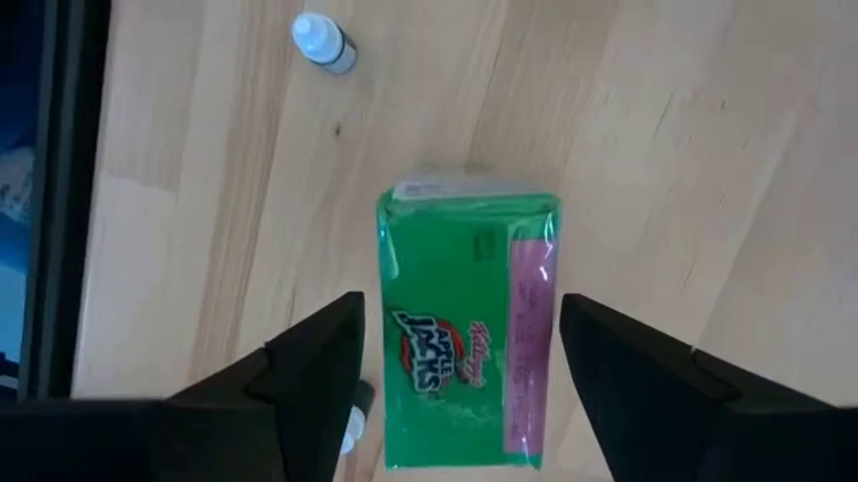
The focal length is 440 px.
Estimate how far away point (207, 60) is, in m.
0.214
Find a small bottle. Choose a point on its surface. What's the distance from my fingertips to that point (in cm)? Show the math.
Where the fingertips would meet: pixel (469, 313), depth ≈ 10.9 cm
Small bottle: pixel (326, 46), depth ≈ 17.3 cm
Forward = object depth - fingertip depth = 17.3 - 10.9 = 6.4 cm
Right of the fingertips ≈ -5.1 cm
Down from the fingertips ≈ -9.5 cm
Distance = sqrt(forward^2 + right^2 + down^2) = sqrt(6.4^2 + (-5.1)^2 + (-9.5)^2) = 12.5 cm
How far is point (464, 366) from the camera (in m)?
0.102
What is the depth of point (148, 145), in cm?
22.5
